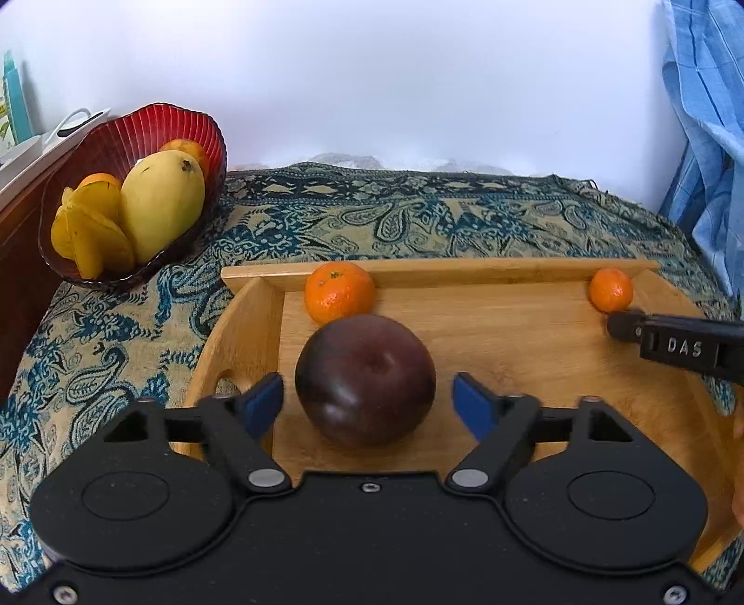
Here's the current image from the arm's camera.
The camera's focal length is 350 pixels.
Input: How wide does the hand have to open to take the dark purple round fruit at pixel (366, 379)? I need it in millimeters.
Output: Around 62 millimeters across.
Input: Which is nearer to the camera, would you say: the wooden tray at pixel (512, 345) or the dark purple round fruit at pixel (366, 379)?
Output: The dark purple round fruit, by the look of it.
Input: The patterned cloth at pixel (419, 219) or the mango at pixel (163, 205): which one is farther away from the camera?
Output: I'd go with the patterned cloth.
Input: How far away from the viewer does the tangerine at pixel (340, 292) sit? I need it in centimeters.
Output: It's about 19.2 centimeters away.
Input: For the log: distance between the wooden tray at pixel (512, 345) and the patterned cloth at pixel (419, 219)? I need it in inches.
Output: Roughly 6.2 inches.
